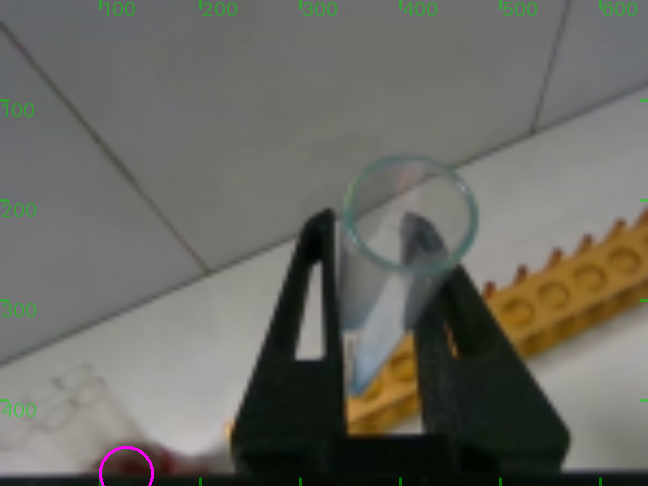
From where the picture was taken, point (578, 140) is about 19.3 in away.
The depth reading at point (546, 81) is 17.7 in.
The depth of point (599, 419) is 13.4 in.
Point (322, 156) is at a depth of 16.4 in.
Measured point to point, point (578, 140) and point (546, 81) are 3.4 in apart.
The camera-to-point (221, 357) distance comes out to 16.9 in.
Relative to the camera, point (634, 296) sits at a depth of 14.9 in.
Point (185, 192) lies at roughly 15.4 in from the camera.
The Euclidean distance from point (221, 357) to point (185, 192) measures 6.4 in.
